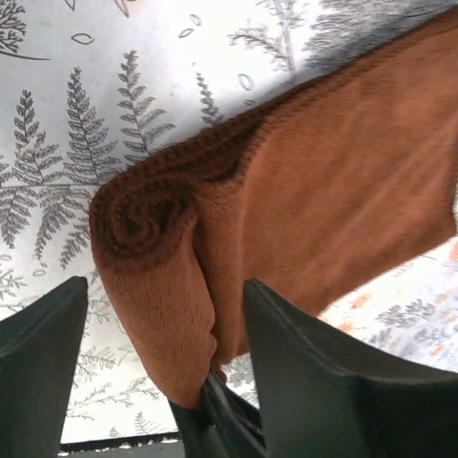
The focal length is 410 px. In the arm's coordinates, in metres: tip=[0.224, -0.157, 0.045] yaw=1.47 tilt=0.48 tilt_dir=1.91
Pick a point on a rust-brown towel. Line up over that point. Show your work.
Rust-brown towel: pixel (297, 199)
Spot straight below the gripper: (152, 267)
Gap right in the picture ≈ 0.086 m
Gap up in the picture ≈ -0.006 m, after correcting for the viewing angle (in raw pixels, the point is above the landing spot)
Picture right, in the arm's axes = (cos(yaw), sin(yaw)) = (cos(1.47), sin(1.47)) = (0.101, 0.995)
Picture up, in the arm's axes = (-sin(yaw), cos(yaw)) = (-0.995, 0.101)
Move = gap right · picture right + gap up · picture up = 0.086 · (0.101, 0.995) + (-0.006) · (-0.995, 0.101) = (0.015, 0.085) m
New position = tip + move = (0.224, -0.157) + (0.015, 0.085) = (0.239, -0.072) m
Length of the move = √(0.015² + 0.085²) = 0.086 m
Lined up before the move (within 0.02 m)? 0.086 ≥ 0.02, so no
